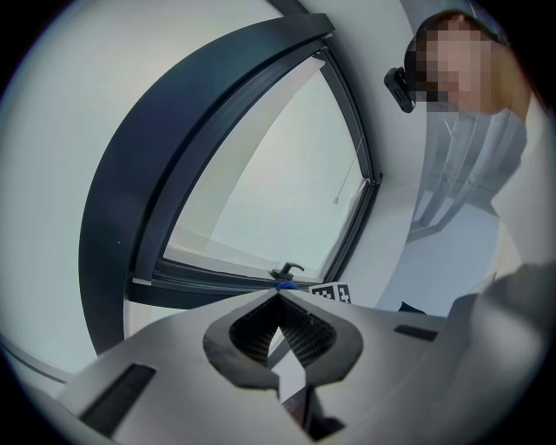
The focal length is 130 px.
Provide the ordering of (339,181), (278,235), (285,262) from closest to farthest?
(278,235) < (285,262) < (339,181)

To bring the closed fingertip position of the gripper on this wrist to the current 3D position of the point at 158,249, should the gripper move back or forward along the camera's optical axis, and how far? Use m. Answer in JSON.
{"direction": "forward", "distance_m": 0.043}

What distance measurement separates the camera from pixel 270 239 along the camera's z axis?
0.410 m

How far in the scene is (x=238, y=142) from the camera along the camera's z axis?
0.257m

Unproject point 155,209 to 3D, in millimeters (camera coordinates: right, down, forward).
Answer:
(-163, -20, 139)

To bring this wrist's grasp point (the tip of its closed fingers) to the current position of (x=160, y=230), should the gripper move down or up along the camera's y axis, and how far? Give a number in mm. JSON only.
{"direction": "up", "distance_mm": 43}

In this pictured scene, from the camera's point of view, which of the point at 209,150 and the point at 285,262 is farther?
the point at 285,262

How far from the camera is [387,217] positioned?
25.56 inches

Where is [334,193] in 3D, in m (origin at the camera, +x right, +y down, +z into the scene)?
(0.262, -0.139, 0.566)

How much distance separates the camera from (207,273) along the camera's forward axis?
24.2 cm

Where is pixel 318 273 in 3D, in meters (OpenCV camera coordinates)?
(0.243, 0.291, 0.723)

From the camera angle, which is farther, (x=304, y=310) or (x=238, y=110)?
(x=238, y=110)

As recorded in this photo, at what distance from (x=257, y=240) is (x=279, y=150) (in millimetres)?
259

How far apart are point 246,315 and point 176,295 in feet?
0.751

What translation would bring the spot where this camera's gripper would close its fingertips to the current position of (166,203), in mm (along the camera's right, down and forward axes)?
(-158, -81, 37)

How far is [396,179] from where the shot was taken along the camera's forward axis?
26.39 inches

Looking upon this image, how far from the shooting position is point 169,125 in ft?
0.344

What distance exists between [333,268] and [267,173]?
0.647m

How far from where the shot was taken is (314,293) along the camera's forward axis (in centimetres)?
27.2

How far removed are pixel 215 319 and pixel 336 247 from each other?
769 mm

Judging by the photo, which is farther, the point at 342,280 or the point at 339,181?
the point at 342,280

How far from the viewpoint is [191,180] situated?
0.161 meters

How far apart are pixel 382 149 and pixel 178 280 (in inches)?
40.88

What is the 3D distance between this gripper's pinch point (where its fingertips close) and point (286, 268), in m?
0.368

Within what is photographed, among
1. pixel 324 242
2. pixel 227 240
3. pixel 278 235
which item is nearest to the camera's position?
pixel 227 240

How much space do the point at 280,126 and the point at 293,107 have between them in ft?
0.284

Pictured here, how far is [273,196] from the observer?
0.366m
